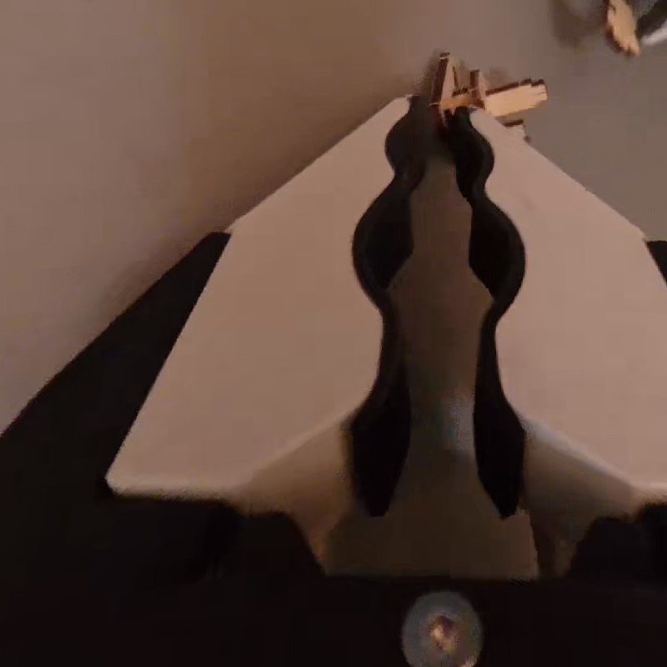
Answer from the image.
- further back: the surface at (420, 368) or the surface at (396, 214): surface at (420, 368)
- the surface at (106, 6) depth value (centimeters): 12.2
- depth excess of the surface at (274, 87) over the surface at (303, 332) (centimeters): 5.4
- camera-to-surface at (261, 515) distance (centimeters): 6.8
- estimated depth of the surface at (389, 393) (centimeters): 7.8
